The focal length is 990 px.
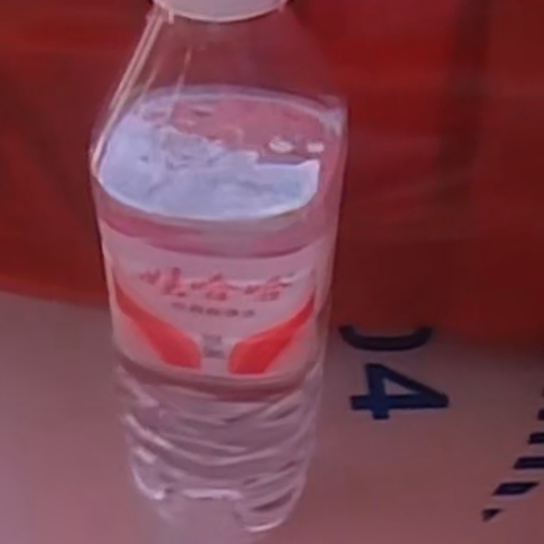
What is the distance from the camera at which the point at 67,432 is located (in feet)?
1.201

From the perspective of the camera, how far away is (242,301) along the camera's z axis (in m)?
0.246

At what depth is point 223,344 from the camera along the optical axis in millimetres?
259

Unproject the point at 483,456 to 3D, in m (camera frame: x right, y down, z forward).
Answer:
(0.079, 0.070, 0.378)

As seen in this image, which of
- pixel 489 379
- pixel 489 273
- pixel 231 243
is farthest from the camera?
pixel 489 379

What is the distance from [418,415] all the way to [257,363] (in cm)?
14.3

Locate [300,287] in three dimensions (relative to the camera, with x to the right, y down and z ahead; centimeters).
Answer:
(0.7, 0.4, 24.6)

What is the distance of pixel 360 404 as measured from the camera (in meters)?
0.391

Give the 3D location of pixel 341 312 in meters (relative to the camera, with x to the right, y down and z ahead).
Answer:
(0.029, 0.017, 0.422)

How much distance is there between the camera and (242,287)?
243mm

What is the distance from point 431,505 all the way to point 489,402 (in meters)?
0.055

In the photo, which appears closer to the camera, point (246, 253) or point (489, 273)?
point (246, 253)

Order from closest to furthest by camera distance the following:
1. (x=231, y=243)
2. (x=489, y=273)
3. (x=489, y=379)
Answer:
(x=231, y=243) → (x=489, y=273) → (x=489, y=379)

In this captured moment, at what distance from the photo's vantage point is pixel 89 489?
1.151 ft

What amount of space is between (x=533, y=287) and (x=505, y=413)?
0.056 metres

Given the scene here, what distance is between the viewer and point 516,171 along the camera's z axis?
0.346 metres

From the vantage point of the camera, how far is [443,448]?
0.379 metres

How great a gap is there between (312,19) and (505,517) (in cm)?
18.7

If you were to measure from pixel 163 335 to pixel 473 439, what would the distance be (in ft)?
0.552

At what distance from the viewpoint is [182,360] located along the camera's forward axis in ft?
0.871

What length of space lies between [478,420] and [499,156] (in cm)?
10.7

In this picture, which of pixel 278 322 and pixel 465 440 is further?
pixel 465 440
